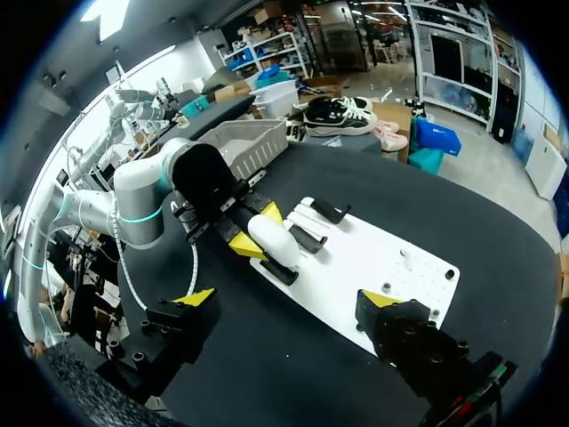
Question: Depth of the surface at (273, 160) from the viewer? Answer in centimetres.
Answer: 47.8cm from the camera.

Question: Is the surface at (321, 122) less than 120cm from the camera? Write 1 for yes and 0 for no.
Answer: 1

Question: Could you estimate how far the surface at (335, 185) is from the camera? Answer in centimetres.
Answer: Looks like 35.5cm.

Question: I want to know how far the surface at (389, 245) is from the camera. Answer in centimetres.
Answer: It's about 24.3cm away.

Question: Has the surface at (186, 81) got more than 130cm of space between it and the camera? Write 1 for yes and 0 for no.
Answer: 1

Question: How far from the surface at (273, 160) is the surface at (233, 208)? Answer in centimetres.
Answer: Around 29.0cm.

